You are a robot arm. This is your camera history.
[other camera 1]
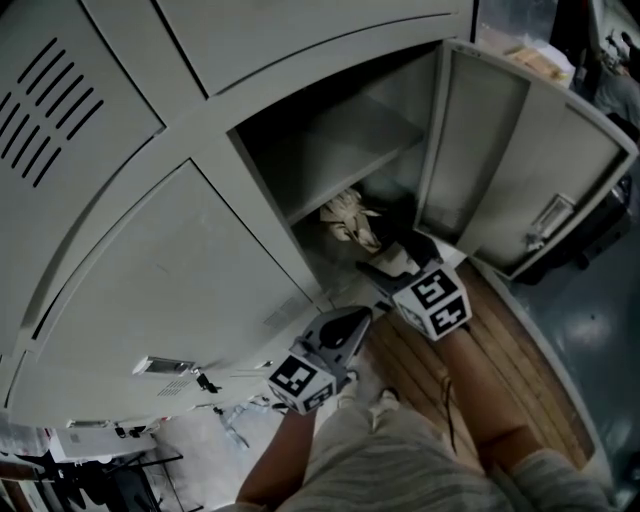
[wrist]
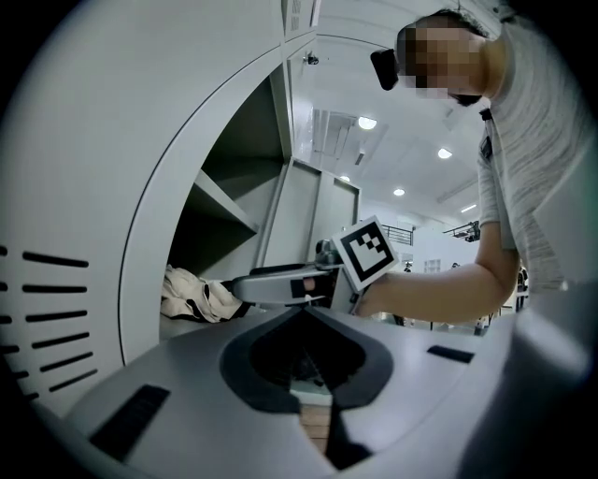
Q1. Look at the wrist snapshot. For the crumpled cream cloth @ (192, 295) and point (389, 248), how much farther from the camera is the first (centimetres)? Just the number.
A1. 3.4

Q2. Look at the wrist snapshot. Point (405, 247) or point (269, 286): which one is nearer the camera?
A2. point (269, 286)

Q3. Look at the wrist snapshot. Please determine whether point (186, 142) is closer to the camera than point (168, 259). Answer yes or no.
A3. yes

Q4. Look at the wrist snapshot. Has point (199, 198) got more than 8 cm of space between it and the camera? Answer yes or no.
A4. yes

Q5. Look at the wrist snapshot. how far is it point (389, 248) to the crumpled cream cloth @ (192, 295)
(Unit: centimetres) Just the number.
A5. 27.7

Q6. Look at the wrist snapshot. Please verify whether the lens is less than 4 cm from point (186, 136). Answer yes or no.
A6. no

